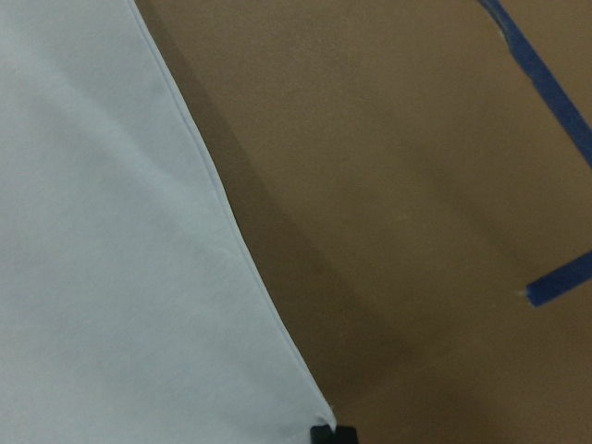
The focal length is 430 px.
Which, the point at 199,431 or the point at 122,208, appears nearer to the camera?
the point at 199,431

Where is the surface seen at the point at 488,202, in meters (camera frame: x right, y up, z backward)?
(0.087, 0.008, -0.195)

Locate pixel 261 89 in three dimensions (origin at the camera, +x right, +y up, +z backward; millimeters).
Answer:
(-18, 67, -217)

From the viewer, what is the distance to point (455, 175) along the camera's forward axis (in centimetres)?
19.8

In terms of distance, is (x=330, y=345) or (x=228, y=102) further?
(x=228, y=102)

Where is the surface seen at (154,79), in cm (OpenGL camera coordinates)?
(-7.5, 7.5, -22.5)

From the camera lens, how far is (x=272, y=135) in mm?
212

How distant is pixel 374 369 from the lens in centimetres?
18.9

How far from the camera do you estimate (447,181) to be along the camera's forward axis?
0.198 meters

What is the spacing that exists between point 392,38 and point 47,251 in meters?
0.203

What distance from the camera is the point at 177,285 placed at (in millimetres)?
204

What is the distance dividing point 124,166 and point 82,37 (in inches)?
3.20

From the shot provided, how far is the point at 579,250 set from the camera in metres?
0.187

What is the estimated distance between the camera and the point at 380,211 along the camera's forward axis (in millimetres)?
200

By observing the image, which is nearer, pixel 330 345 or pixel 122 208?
pixel 330 345

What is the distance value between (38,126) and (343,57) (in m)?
0.165

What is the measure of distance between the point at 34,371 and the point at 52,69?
15.8 centimetres

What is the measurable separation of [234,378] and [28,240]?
12.7cm

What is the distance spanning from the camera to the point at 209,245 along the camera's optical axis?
0.674ft

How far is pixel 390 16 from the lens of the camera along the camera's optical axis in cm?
21.5
